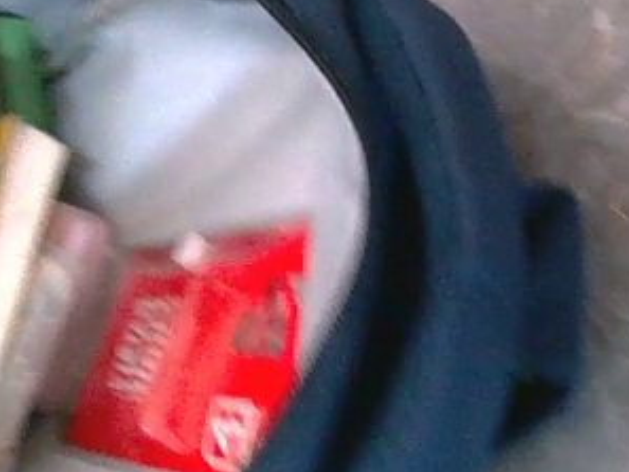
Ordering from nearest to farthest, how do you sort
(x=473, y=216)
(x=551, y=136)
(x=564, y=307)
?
(x=473, y=216), (x=564, y=307), (x=551, y=136)

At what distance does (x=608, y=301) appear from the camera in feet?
0.704

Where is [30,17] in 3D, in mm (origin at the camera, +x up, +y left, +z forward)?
(71, 91, 278)

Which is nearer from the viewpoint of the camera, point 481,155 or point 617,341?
point 481,155

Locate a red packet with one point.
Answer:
(193, 343)

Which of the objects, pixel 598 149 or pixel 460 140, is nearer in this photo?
pixel 460 140

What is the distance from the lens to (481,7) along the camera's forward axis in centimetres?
27.6

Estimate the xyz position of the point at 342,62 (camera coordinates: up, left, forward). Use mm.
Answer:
(38, -6, 180)

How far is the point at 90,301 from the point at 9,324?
0.024 metres

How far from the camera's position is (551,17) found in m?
0.252

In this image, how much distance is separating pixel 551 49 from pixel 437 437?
0.142 m

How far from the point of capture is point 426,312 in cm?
16.4

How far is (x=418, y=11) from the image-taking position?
191mm

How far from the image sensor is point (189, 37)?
0.782 ft

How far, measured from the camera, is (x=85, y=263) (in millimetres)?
259

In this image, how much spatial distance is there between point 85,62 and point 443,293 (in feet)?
0.525

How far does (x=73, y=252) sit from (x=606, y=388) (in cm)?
15.9

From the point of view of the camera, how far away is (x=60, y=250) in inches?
10.05
